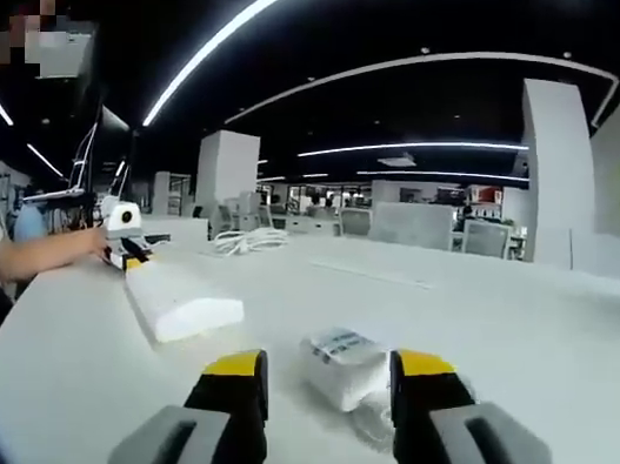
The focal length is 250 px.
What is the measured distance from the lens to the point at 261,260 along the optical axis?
0.568 meters

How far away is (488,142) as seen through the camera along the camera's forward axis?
137.68 inches

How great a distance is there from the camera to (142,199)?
478.0cm

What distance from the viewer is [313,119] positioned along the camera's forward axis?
4647 millimetres

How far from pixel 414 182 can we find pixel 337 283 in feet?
17.028

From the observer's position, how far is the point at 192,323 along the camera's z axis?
0.196 meters

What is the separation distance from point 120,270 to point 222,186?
168.19 inches

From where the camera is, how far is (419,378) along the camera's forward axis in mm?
76

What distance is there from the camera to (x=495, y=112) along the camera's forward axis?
2699mm

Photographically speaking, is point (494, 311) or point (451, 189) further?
point (451, 189)

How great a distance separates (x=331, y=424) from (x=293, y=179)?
19.103 feet

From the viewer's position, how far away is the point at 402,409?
0.218ft

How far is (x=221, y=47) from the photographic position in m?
2.400

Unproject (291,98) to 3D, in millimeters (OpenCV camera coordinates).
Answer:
(-364, -2363, 3918)

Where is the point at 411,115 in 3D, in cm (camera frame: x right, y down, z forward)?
(171.8, -207.1, 374.7)

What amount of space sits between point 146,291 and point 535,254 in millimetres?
2785

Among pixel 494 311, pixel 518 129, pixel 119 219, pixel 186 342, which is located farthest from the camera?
pixel 518 129

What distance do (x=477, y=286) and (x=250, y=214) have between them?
3.939 metres

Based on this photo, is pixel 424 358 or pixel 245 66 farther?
pixel 245 66

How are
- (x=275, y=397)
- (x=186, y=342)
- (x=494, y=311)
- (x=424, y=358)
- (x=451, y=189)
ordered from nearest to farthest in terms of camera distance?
(x=424, y=358), (x=275, y=397), (x=186, y=342), (x=494, y=311), (x=451, y=189)

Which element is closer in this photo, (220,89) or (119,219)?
(119,219)

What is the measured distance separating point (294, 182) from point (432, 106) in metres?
3.481

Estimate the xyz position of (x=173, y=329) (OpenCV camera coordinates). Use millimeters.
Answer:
(-121, 83, 182)
